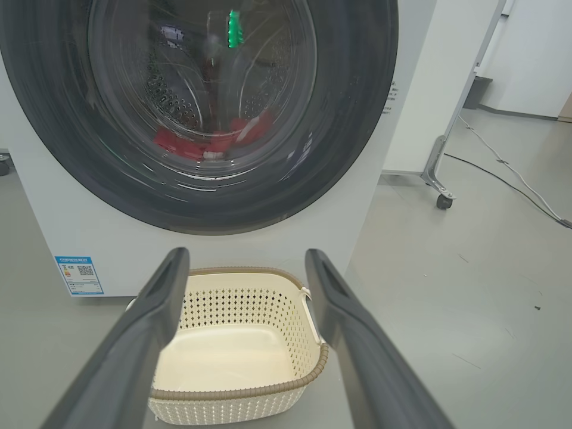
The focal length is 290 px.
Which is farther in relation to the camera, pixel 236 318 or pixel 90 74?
pixel 236 318

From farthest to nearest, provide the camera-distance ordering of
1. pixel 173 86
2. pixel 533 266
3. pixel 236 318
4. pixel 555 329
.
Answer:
pixel 533 266
pixel 555 329
pixel 236 318
pixel 173 86

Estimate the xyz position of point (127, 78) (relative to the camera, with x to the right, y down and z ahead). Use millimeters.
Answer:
(-219, -188, 375)

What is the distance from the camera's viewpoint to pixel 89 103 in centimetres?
35.1

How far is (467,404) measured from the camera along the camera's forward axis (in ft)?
1.71

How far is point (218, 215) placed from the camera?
433mm

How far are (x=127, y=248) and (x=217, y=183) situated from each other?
216 mm

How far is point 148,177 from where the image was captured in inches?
15.74

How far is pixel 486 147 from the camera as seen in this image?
183.1cm

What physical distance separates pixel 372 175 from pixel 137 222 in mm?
392

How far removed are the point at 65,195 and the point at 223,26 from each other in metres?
0.34

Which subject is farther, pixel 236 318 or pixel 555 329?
pixel 555 329

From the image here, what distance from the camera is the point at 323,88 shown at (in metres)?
0.39

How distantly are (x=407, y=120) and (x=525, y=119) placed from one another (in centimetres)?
234.8

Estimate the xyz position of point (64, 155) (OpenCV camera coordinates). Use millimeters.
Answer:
(-296, -79, 355)

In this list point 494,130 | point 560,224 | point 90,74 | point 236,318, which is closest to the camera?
point 90,74

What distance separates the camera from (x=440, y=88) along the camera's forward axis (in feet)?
3.30

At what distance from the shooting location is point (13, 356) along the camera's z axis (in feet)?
1.46

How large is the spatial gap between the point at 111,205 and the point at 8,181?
82.1 cm

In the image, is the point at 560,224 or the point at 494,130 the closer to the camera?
the point at 560,224

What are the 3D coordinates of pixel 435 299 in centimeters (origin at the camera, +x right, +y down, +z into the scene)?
(34.7, 20.0, 72.4)

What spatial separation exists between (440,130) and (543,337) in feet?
2.33

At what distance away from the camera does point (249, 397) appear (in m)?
0.34
